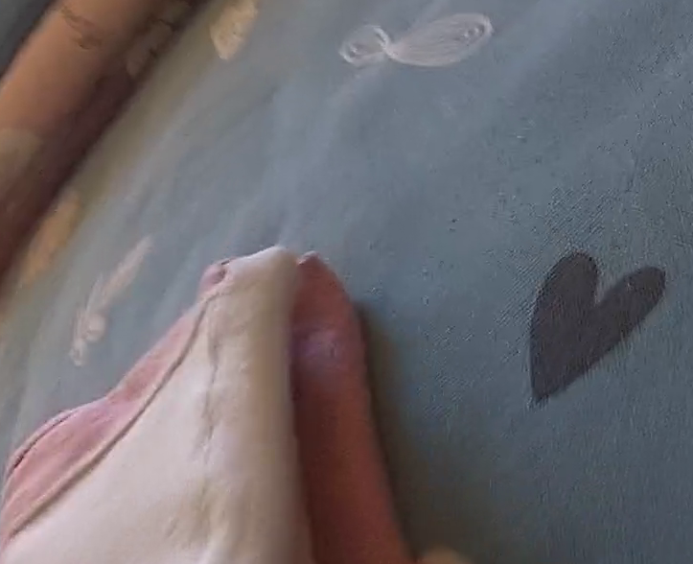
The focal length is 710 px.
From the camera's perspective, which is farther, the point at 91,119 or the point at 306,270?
the point at 91,119

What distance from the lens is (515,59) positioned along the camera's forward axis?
0.25 meters

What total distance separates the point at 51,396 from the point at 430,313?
1.272 feet

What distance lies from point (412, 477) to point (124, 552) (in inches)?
3.19

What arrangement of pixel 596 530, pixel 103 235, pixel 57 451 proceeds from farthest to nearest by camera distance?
pixel 103 235, pixel 57 451, pixel 596 530

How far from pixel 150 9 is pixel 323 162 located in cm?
64.5

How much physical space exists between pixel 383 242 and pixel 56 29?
75.9 centimetres

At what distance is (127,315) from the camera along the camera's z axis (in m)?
0.44

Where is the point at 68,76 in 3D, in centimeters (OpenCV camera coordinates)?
(-34.7, -27.9, 85.3)

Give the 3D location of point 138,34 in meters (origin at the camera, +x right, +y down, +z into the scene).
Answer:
(-0.259, -0.333, 0.870)

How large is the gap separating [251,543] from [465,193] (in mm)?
134

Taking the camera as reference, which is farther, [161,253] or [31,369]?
[31,369]

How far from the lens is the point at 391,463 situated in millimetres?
194

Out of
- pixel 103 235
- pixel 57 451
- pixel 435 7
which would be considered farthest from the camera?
pixel 103 235

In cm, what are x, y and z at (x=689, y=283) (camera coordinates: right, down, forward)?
(7.7, -0.3, 14.8)

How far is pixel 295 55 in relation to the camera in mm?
442

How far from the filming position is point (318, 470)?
184mm

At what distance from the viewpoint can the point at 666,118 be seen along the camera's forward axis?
0.18 m

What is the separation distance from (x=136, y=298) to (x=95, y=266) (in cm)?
15.0

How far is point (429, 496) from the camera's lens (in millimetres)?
177

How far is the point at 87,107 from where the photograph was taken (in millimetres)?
901

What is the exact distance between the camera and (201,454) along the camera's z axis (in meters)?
0.17

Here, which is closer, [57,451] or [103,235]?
[57,451]
